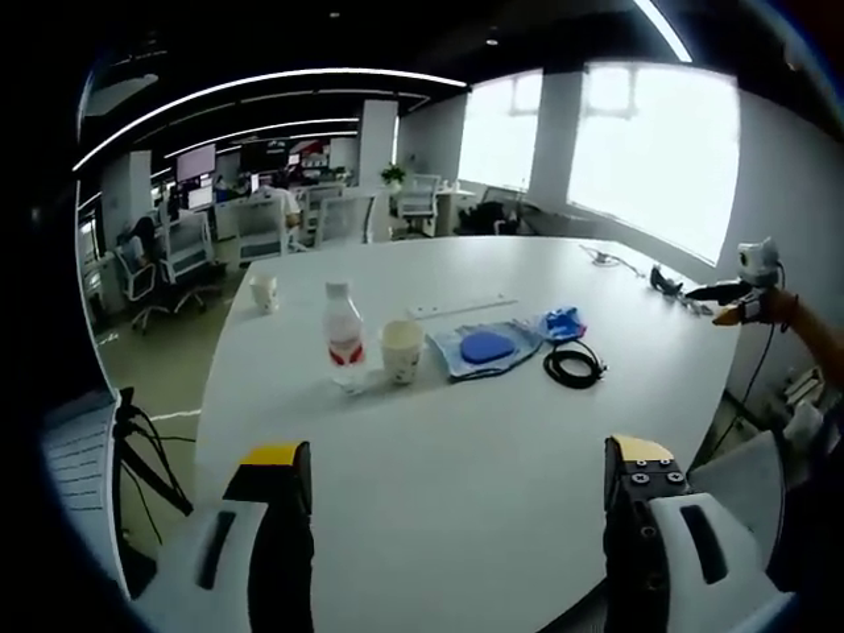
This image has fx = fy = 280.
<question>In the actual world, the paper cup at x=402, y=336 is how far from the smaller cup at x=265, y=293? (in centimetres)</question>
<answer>37.7 cm</answer>
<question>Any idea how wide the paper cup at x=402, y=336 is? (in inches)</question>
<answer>2.1 in</answer>
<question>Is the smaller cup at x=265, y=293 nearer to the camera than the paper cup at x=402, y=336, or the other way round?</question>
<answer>the paper cup</answer>
